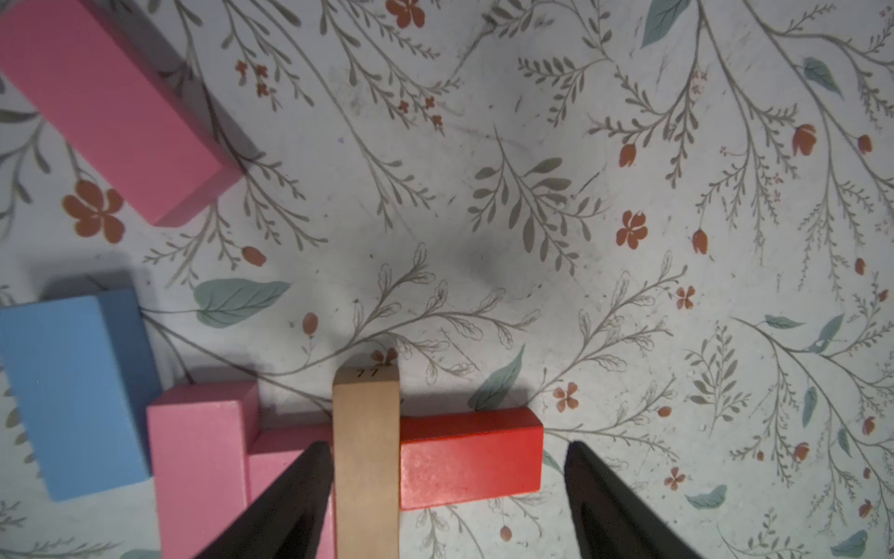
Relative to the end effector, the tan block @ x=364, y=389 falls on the left.
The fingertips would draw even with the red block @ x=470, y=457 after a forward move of 19 millimeters.
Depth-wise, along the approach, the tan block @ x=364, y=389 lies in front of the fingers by 23 millimeters.
